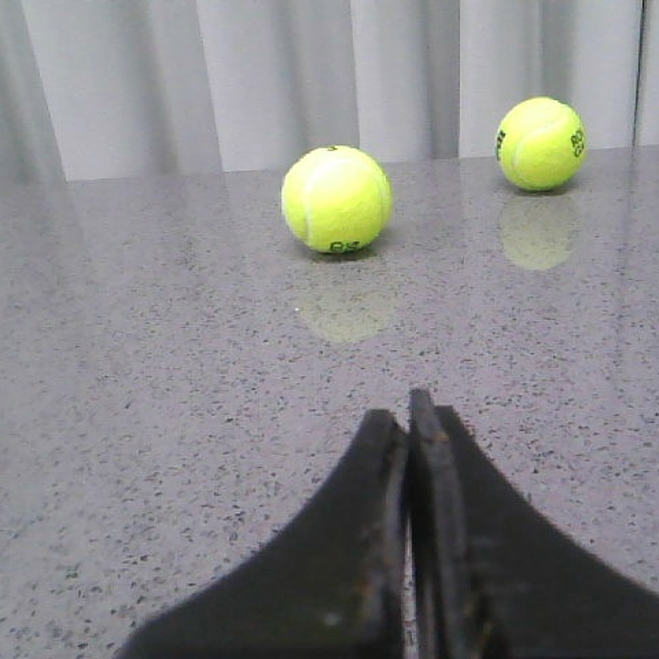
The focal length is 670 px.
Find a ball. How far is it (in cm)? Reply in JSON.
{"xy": [337, 195], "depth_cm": 41.5}
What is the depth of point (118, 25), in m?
0.630
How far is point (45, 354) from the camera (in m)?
0.350
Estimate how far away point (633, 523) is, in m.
0.210
